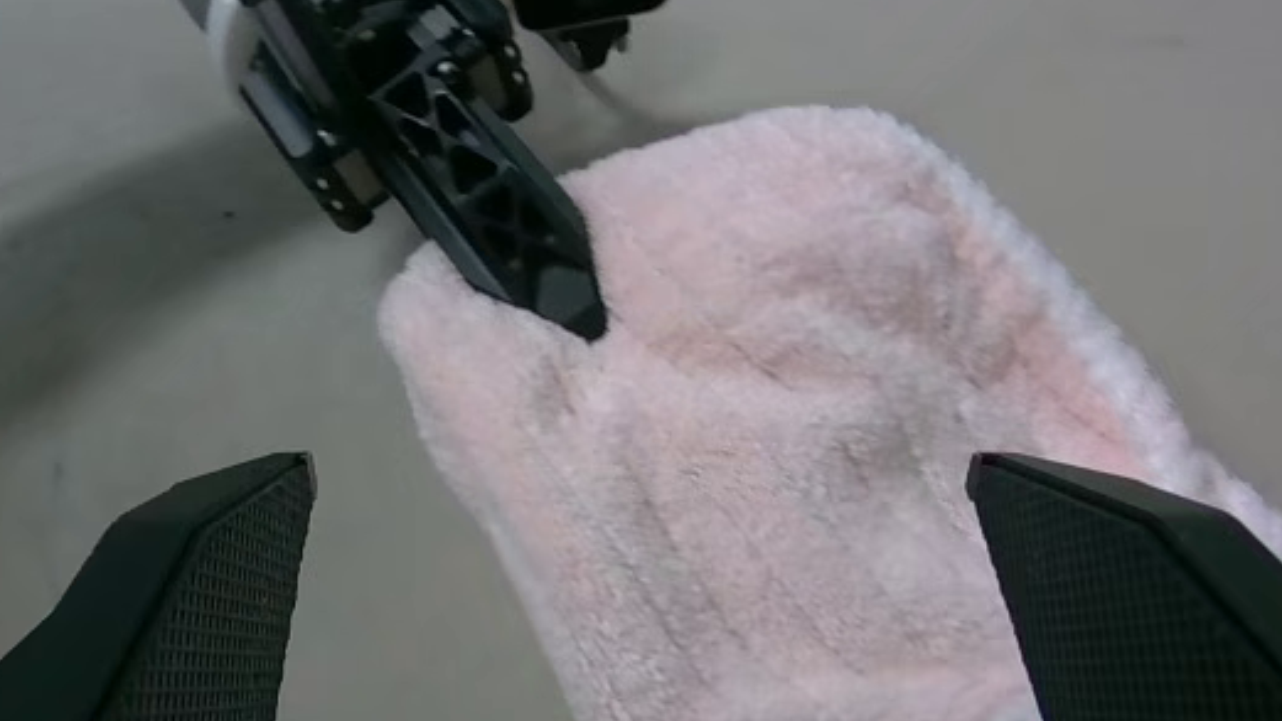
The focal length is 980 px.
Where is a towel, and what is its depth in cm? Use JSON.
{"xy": [800, 532], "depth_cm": 17.9}
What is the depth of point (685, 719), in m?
0.17
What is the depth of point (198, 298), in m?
0.28
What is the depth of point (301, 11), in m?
0.21
